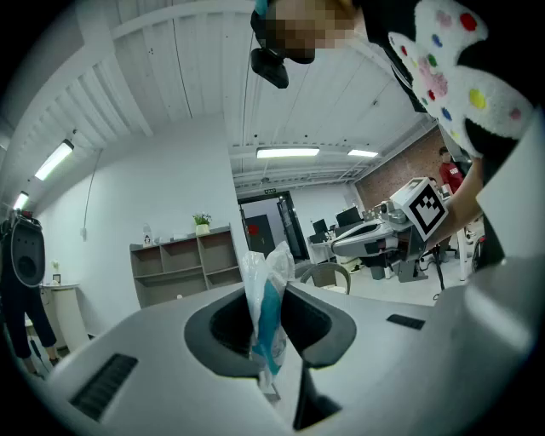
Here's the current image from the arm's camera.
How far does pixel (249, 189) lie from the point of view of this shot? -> Roughly 145.5 in.
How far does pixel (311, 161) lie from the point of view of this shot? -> Roughly 131.5 in.
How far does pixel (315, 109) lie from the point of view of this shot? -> Roughly 69.7 in.
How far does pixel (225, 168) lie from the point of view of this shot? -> Roughly 47.6 in.
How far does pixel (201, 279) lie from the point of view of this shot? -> Roughly 35.6 in.
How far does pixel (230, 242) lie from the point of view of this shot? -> Roughly 40.6 in.
